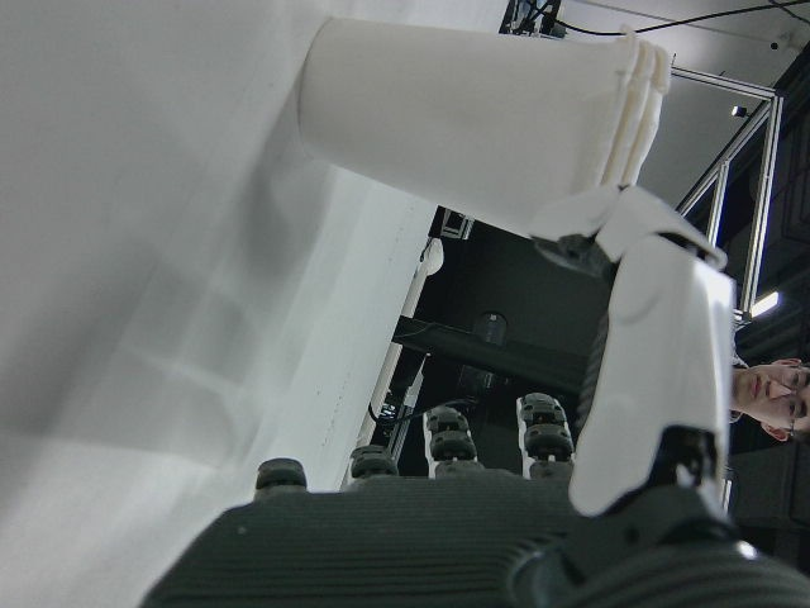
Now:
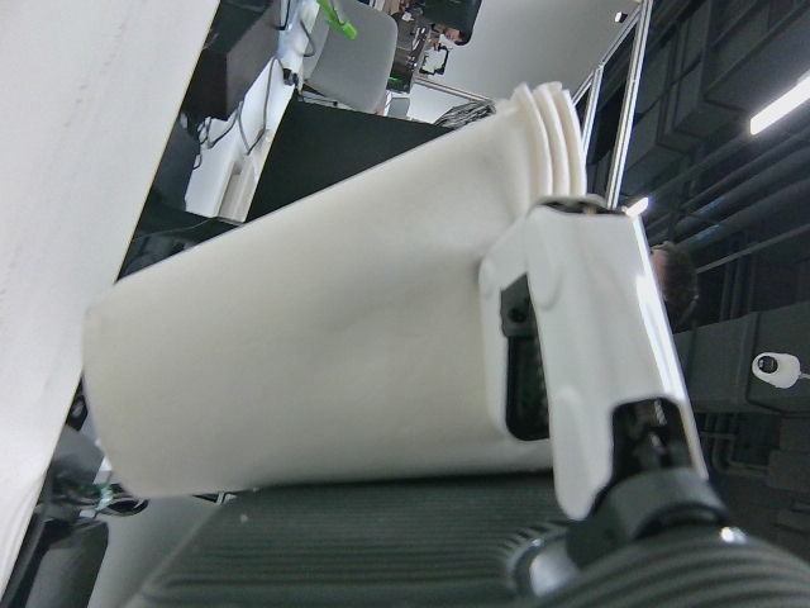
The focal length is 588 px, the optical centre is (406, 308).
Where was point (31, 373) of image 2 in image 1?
[332, 459]
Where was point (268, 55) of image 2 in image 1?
hidden
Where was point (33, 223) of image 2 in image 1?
[360, 336]
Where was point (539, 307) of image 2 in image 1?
moved
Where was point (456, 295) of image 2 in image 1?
out of view
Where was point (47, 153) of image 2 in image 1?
[377, 281]
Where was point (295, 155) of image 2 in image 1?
[484, 261]
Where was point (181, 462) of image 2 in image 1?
hidden
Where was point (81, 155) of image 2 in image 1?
[387, 279]
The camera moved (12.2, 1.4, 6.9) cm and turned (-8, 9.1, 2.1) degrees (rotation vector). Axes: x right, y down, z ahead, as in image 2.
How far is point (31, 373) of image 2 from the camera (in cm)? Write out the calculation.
Same point in image 1: (332, 459)
Lens distortion: small
With the camera's turn undone = (332, 459) rotated by (8, -9.1, -2.1) degrees = (242, 382)
Shift in x = 242 - 31 = 211 px
Pixels from centre = 242 - 406 = -164 px
Depth = (focal length * move right - pixels from centre * move ahead) / shift = (588 * 12.2 - (-164) * 6.9) / 211 = (7173.6 - (-1131.6)) / 211 = 8305.2 / 211 = 39.4 cm
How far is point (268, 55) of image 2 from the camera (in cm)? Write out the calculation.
Same point in image 1: hidden, so can't triangulate
Depth: about 77.1 cm
